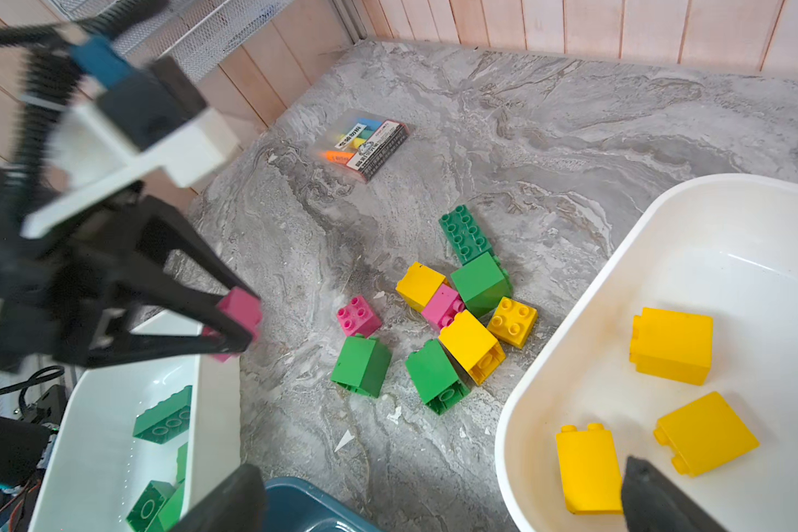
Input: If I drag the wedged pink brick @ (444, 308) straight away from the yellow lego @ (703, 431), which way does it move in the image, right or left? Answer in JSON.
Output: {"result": "left"}
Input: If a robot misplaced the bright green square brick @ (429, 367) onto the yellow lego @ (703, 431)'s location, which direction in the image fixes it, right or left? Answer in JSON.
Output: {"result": "left"}
